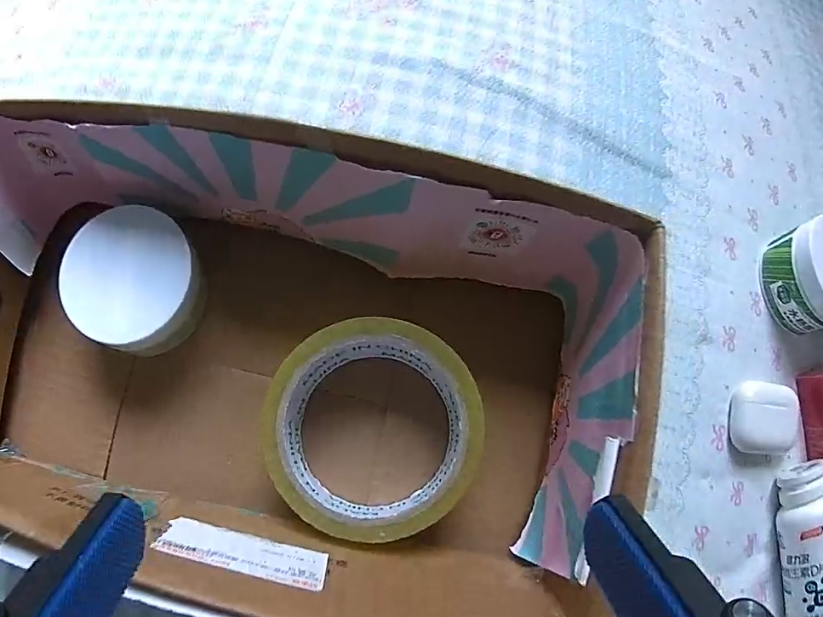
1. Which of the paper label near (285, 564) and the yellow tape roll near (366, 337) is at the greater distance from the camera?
The yellow tape roll.
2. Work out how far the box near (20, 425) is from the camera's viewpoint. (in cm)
25.1 centimeters.
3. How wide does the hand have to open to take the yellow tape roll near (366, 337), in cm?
9.4 centimeters.
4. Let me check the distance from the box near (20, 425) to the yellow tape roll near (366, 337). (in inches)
8.0 inches.
